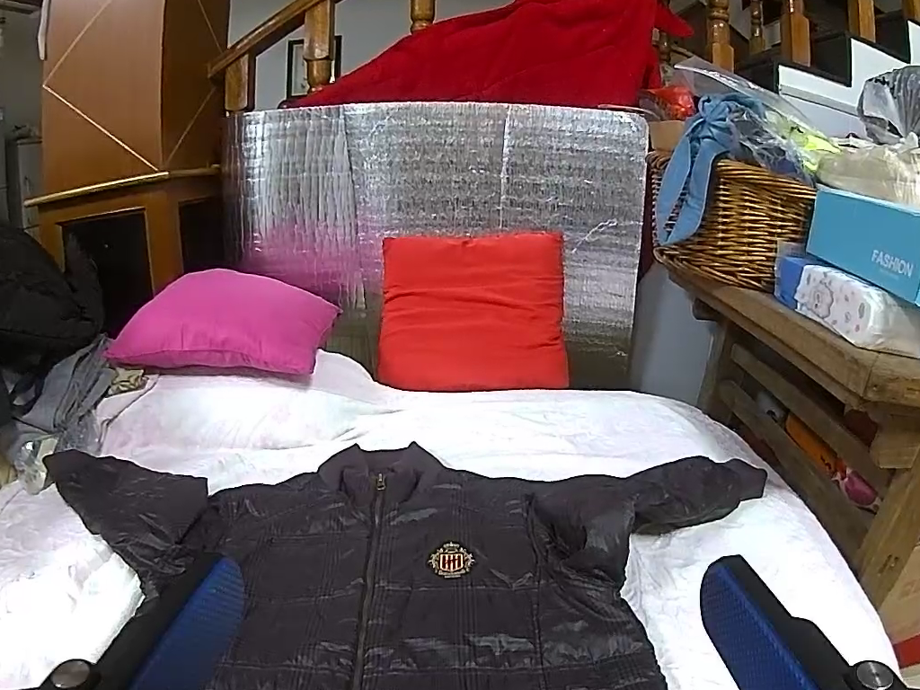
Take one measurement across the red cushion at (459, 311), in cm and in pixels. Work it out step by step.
Real size ~ 38.6 cm
Opposite edges: (381, 314), (564, 309)
Size in the image = sqrt((564 - 381)**2 + (314 - 309)**2) = 183 px
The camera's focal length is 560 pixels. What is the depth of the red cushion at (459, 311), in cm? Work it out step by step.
Depth = focal length * real size / size in the image = 560 * 38.6 / 183 = 118.1 cm
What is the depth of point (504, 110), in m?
1.09
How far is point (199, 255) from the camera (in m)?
1.15
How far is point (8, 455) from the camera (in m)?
0.66
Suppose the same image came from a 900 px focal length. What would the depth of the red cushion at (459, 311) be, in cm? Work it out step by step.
Depth = focal length * real size / size in the image = 900 * 38.6 / 183 = 189.8 cm
